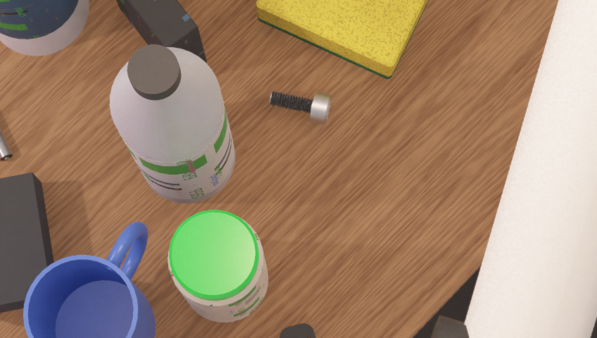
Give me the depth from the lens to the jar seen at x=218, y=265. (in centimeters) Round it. 86
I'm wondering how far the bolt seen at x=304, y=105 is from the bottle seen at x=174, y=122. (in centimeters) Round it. 19
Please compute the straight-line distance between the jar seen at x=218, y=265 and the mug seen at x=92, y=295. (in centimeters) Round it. 15
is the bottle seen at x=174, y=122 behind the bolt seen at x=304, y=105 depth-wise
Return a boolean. false
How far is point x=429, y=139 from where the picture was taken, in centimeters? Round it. 100
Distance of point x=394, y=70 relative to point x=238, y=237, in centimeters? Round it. 21
